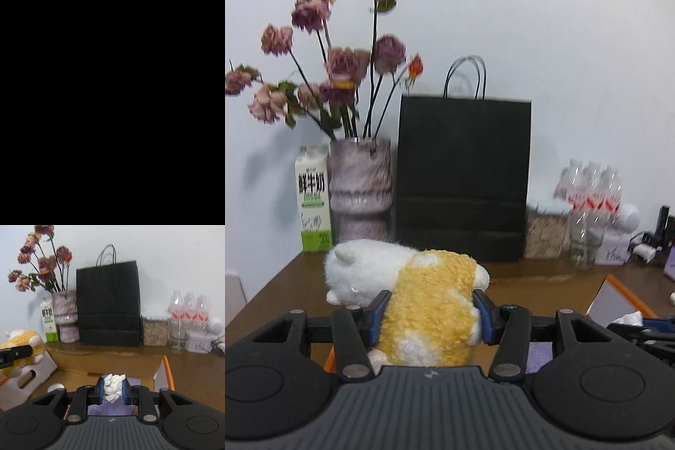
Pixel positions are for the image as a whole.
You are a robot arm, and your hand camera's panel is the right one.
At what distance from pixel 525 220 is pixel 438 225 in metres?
0.183

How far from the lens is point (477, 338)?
107mm

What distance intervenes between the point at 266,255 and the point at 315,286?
1.314 feet

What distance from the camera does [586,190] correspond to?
57.7cm

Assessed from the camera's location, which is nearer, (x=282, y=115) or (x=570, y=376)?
(x=570, y=376)

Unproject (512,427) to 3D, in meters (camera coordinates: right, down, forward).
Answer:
(0.014, 0.041, 0.039)

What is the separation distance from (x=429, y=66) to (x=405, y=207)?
33.7 centimetres

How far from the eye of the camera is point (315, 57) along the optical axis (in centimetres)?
48.6

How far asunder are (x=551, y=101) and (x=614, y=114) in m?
0.203

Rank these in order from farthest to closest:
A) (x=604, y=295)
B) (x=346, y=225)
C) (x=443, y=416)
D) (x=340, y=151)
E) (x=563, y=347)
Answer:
(x=346, y=225) > (x=340, y=151) > (x=604, y=295) > (x=563, y=347) > (x=443, y=416)

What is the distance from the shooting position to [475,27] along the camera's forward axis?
0.489 metres

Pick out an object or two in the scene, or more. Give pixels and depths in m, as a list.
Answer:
- plush toy [421, 304]: 0.114 m

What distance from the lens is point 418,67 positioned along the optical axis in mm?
335

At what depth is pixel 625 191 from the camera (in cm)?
62.3

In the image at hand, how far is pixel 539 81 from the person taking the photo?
0.535m

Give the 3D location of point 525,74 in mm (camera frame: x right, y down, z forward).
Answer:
(187, -361, 530)

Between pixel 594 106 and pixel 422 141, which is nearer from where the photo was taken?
pixel 422 141

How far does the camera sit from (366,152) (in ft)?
1.486
